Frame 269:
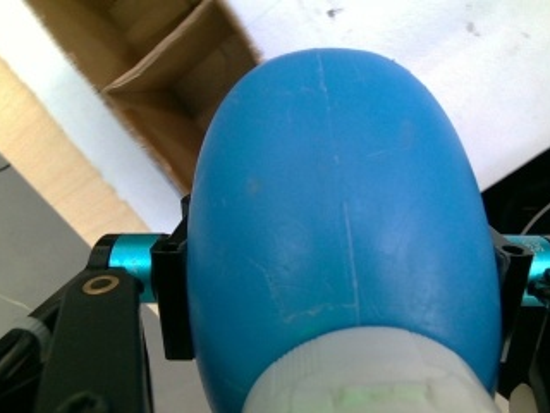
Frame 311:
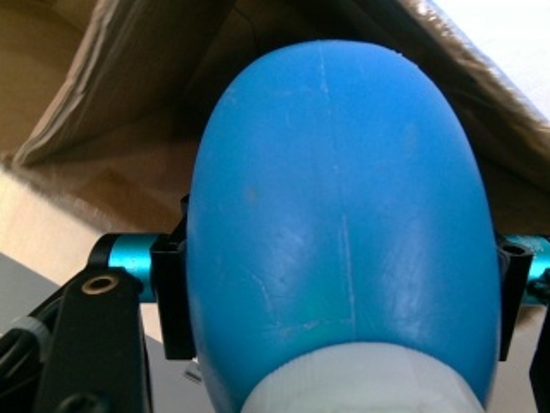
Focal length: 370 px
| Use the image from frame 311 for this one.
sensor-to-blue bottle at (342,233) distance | 64 millimeters. |
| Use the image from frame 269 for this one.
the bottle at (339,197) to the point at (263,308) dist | 24 millimeters. |
